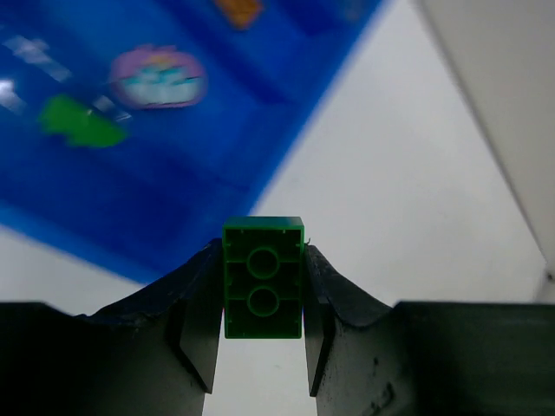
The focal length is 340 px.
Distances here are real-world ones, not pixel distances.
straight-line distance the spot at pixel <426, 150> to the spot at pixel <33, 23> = 44.2 cm
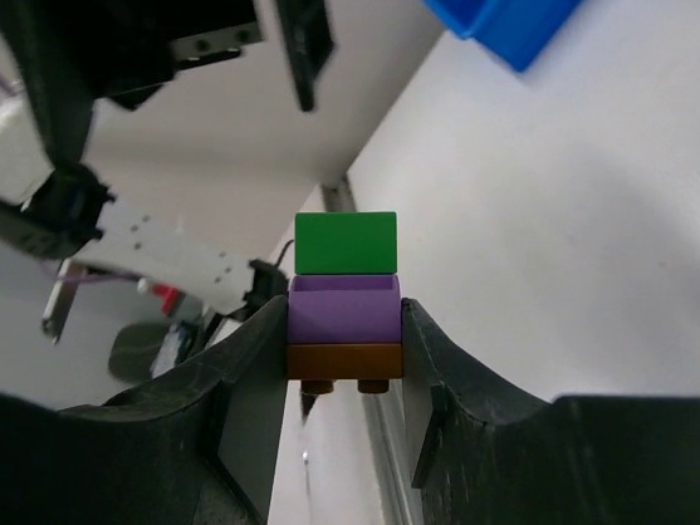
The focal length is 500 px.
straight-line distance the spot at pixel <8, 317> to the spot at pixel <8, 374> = 33.0 cm
